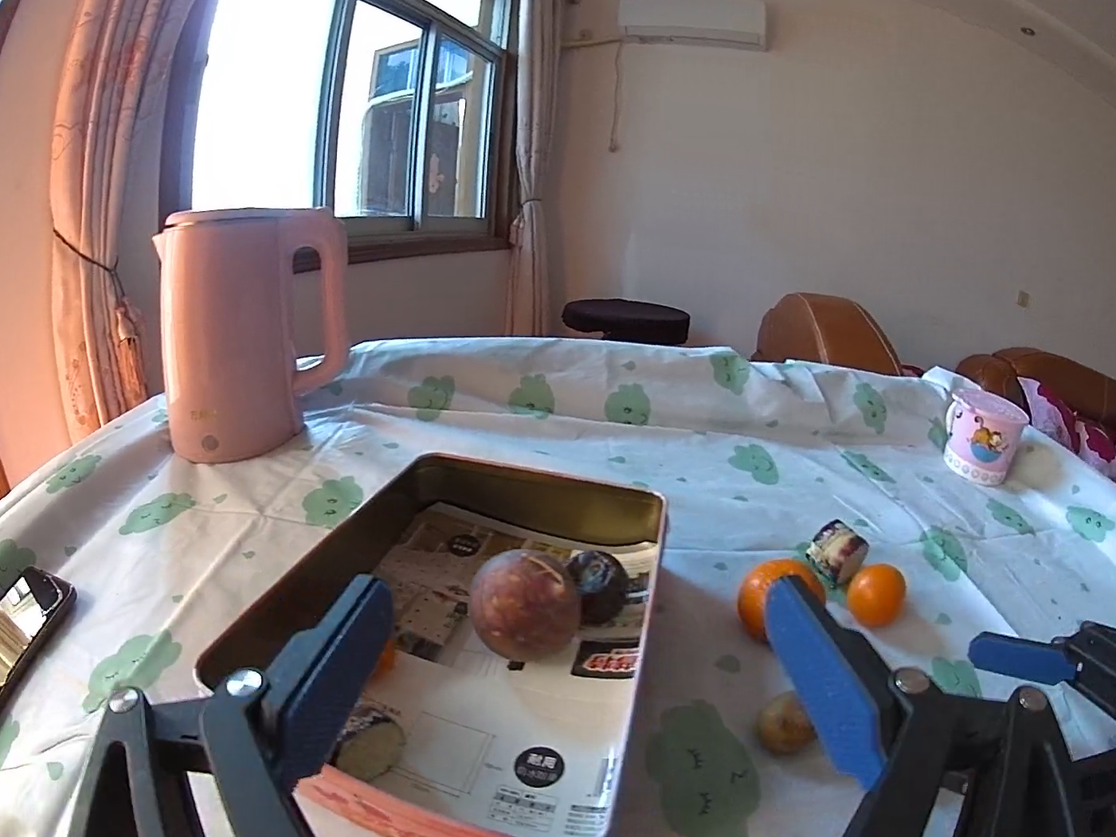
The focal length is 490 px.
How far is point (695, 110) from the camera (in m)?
2.07
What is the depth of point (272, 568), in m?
0.24
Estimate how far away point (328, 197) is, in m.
1.21
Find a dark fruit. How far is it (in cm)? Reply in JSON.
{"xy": [598, 574], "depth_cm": 22.8}
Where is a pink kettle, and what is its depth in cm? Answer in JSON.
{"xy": [231, 377], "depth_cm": 32.7}
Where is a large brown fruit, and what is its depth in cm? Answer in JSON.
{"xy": [522, 606], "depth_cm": 18.3}
